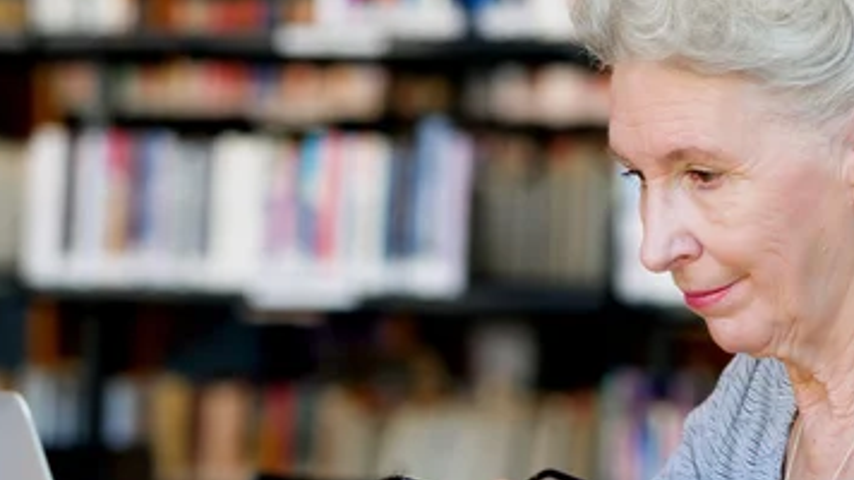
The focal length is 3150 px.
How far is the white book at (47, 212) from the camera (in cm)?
450.4
